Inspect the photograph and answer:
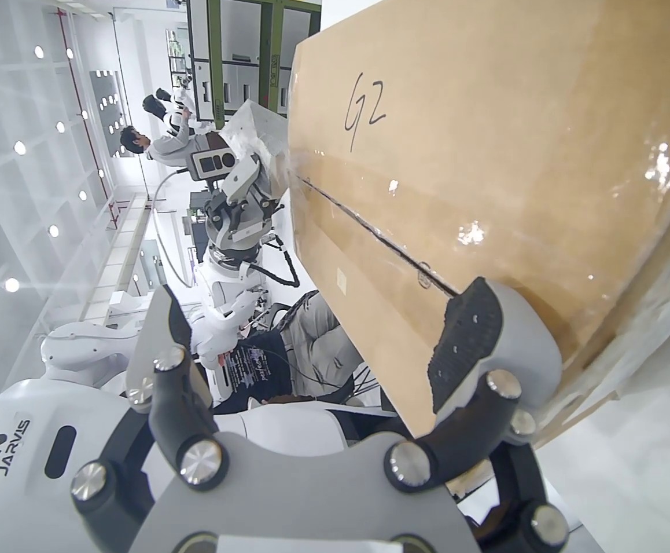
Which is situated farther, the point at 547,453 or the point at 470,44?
the point at 547,453

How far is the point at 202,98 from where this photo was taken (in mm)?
1666

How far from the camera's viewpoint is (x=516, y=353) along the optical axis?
0.245 ft

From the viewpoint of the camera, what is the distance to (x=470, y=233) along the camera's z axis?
0.106m

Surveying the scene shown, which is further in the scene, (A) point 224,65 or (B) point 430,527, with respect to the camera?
(A) point 224,65

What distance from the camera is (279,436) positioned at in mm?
485

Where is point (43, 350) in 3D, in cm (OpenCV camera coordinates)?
(-55.1, 14.0, 46.5)

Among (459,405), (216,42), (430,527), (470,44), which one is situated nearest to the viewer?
(430,527)

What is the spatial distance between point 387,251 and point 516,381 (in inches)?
4.13

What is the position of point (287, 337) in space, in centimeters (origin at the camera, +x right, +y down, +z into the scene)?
(-20.4, 25.4, 114.6)

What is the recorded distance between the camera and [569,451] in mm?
246

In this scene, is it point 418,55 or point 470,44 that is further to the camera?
point 418,55

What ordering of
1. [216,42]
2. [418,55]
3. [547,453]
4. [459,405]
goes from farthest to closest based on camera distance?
[216,42]
[547,453]
[418,55]
[459,405]

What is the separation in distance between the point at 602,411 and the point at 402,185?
0.836 ft

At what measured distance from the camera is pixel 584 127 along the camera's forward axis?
70 millimetres

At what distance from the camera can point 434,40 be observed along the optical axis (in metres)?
0.108

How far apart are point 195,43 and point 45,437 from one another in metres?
1.992

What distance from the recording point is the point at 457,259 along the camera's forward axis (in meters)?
0.114

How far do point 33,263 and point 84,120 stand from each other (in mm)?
3242

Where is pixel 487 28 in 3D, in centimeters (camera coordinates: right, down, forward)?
(5.2, -8.4, 8.9)

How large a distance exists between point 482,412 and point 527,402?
0.019 m

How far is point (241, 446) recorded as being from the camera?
0.060 m

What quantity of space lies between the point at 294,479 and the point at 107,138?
7691 millimetres
